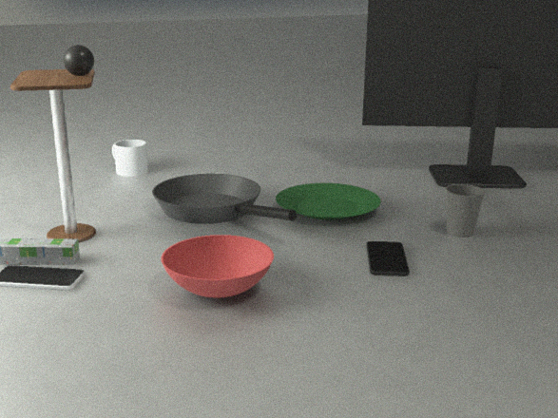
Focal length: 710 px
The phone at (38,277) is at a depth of 1.23 m.
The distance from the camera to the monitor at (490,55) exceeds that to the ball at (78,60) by 0.41 m.
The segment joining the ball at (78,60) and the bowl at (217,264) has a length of 0.45 m.
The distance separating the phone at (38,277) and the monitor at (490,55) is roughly 1.15 m.
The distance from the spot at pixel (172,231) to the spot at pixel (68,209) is 0.21 m.
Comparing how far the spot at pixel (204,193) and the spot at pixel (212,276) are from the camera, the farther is the spot at pixel (204,193).
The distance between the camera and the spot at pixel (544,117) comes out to 1.76 m.
